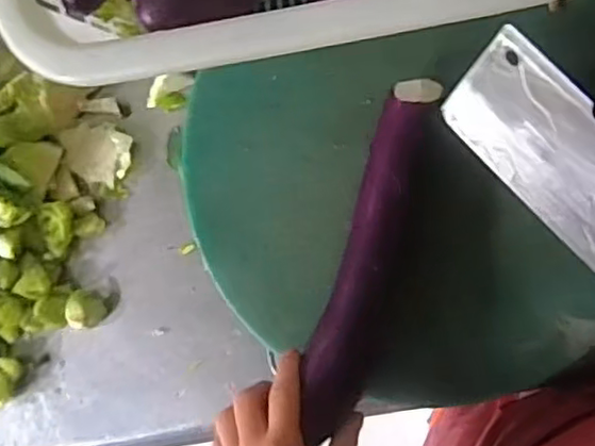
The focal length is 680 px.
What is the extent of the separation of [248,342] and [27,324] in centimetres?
18.9

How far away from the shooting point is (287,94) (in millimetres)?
550

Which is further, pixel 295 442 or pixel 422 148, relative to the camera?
pixel 422 148

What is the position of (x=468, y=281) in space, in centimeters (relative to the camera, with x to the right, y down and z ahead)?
(13.5, 4.6, 51.9)

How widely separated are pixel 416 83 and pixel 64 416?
41.4 cm

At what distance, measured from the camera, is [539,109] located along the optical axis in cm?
43.8

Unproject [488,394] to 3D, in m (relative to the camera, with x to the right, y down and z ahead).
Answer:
(0.148, 0.133, 0.509)

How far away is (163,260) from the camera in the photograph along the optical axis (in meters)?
0.604

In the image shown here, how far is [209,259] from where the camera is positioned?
56.2 centimetres

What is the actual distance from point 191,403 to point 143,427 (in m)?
0.047

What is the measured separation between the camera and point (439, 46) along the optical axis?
1.717 feet

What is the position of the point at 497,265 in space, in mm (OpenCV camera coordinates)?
(157, 34, 518)

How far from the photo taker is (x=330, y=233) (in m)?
0.545

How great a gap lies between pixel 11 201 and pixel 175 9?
0.227 m

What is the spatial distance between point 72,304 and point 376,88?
310mm

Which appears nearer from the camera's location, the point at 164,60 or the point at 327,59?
the point at 164,60

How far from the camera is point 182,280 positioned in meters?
0.601

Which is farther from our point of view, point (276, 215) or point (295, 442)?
point (276, 215)

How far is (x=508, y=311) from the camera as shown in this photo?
0.515 metres

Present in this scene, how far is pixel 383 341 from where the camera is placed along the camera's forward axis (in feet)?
1.655

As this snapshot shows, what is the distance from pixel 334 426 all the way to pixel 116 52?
296mm
